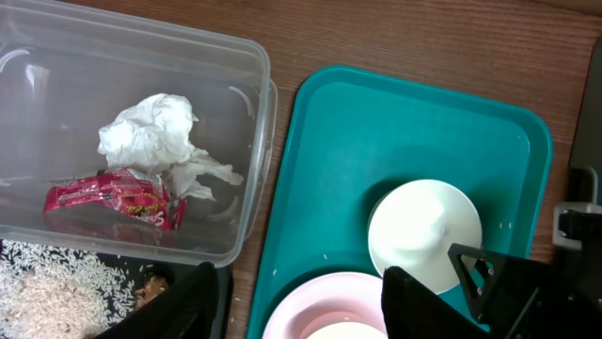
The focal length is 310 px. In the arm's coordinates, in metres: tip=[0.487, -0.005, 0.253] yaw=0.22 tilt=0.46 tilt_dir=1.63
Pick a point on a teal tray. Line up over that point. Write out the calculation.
Teal tray: at (388, 131)
Where the gripper would land: (281, 198)
Offset right in the image ≈ 0.122 m
Offset up in the image ≈ 0.078 m
Image right, in the arm's axes = (cos(yaw), sin(yaw)) = (cos(0.22), sin(0.22)) = (0.976, 0.218)
Image up, in the arm's axes = (-sin(yaw), cos(yaw)) = (-0.218, 0.976)
Move = offset right * image right + offset up * image up = 0.122 * (0.976, 0.218) + 0.078 * (-0.218, 0.976) = (0.102, 0.103) m
New position = tip + move = (0.487, -0.005) + (0.102, 0.103) = (0.589, 0.098) m
Distance to move = sqrt(0.102^2 + 0.103^2) = 0.145 m
Lined up before the move (within 0.02 m)? 0.145 >= 0.02, so no
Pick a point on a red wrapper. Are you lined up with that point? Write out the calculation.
Red wrapper: at (130, 192)
Where the gripper would land: (281, 198)
Offset right in the image ≈ -0.146 m
Offset up in the image ≈ 0.009 m
Image right, in the arm's axes = (cos(yaw), sin(yaw)) = (cos(0.22), sin(0.22)) = (0.976, 0.218)
Image up, in the arm's axes = (-sin(yaw), cos(yaw)) = (-0.218, 0.976)
Move = offset right * image right + offset up * image up = -0.146 * (0.976, 0.218) + 0.009 * (-0.218, 0.976) = (-0.144, -0.023) m
New position = tip + move = (0.487, -0.005) + (-0.144, -0.023) = (0.343, -0.028) m
Distance to move = sqrt((-0.144)^2 + (-0.023)^2) = 0.146 m
Lined up (within 0.02 m)? 0.146 >= 0.02, so no
